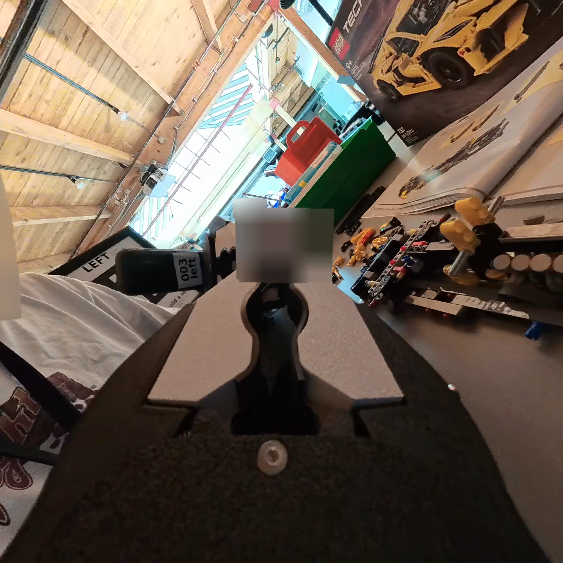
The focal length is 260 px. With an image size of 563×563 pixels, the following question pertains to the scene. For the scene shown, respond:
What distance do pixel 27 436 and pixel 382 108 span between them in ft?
2.33

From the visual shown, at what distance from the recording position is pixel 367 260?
27.7 centimetres

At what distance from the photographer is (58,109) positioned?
298.6cm

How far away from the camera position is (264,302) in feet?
0.52

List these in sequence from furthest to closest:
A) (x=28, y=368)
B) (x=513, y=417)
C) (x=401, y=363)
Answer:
(x=28, y=368) → (x=513, y=417) → (x=401, y=363)

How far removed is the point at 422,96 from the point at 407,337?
445mm

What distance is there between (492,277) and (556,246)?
0.156ft

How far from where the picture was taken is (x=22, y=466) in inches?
8.43

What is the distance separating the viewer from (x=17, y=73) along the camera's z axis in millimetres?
2396

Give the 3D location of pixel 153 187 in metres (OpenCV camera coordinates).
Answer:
(-2.274, -1.675, 4.480)

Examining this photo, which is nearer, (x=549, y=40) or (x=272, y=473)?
(x=272, y=473)

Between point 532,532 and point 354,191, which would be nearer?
point 532,532

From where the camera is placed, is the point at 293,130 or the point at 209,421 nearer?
the point at 209,421

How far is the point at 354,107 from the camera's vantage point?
4717 mm

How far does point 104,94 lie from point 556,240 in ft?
15.77

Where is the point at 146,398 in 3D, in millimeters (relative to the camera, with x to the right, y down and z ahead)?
(-34, 29, 64)

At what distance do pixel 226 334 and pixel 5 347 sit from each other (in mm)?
330

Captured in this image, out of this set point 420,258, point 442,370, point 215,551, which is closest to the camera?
point 215,551

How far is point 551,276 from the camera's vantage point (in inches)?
4.97

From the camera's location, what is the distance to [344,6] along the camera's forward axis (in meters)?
0.41

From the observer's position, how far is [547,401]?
11.3 centimetres

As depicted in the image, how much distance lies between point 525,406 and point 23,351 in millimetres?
427

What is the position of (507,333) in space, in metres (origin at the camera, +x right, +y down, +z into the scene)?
(0.125, 0.029, 0.144)
